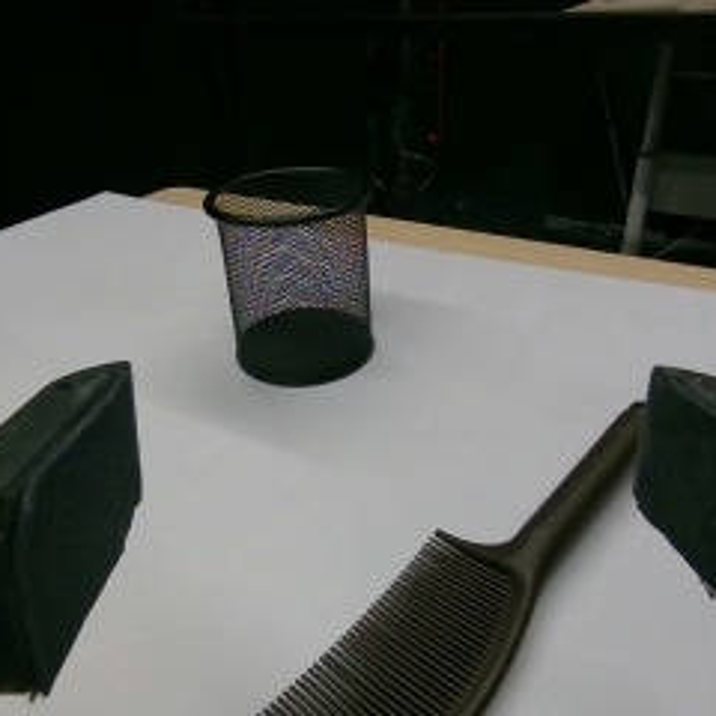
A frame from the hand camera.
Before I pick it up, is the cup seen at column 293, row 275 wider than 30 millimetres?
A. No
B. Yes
B. Yes
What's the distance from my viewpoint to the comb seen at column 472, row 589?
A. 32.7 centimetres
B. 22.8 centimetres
B. 22.8 centimetres
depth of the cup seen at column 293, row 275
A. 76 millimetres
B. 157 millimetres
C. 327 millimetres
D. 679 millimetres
C. 327 millimetres
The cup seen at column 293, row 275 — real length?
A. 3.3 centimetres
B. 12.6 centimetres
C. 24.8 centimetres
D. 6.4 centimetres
B. 12.6 centimetres
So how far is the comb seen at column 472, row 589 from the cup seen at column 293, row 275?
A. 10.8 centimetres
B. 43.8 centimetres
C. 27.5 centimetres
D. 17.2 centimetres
D. 17.2 centimetres
